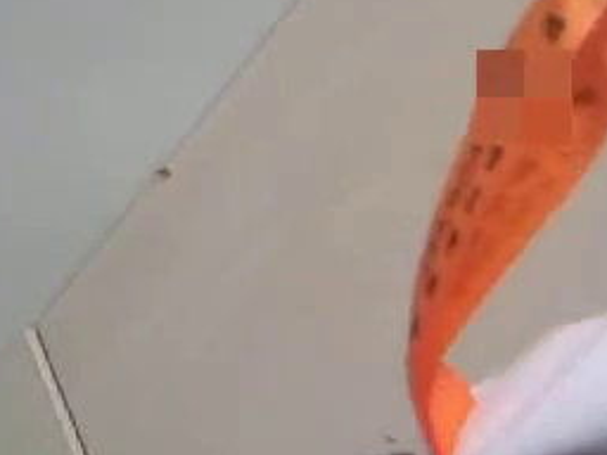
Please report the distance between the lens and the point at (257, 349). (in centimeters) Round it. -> 54 cm
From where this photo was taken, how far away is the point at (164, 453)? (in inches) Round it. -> 23 in
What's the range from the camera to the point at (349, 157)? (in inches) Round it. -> 21 in
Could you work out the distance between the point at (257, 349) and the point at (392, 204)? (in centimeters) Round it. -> 10 cm
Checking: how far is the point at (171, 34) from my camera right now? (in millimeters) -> 553 mm
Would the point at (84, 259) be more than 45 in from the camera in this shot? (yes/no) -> No
